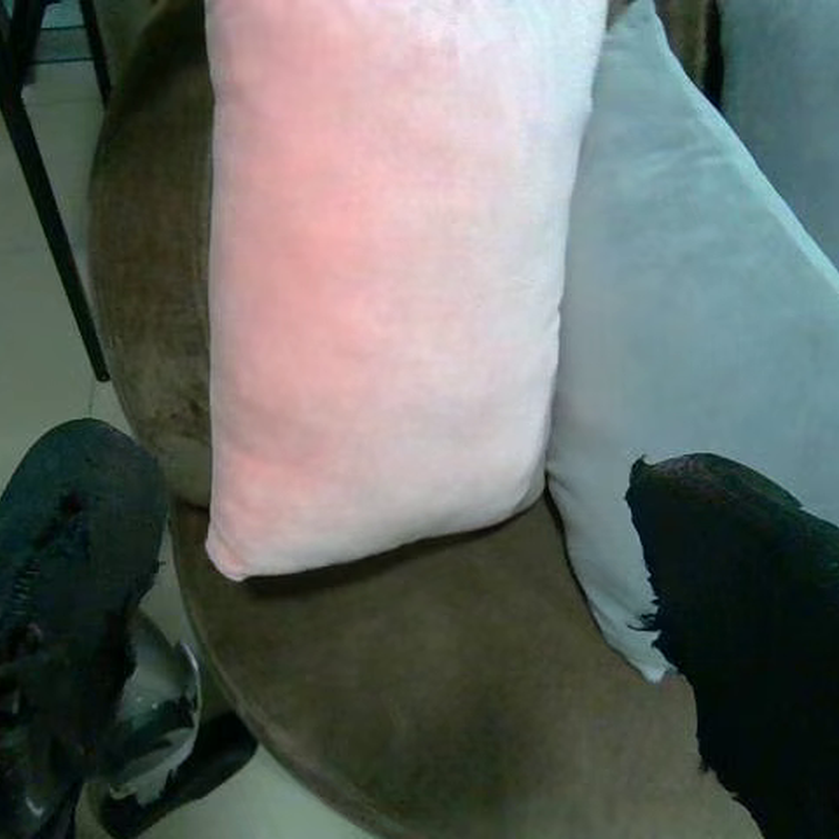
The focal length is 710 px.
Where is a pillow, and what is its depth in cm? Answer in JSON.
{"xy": [395, 140], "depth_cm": 34.8}
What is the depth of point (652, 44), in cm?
48.8
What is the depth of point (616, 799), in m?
0.44
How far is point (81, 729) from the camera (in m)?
0.07
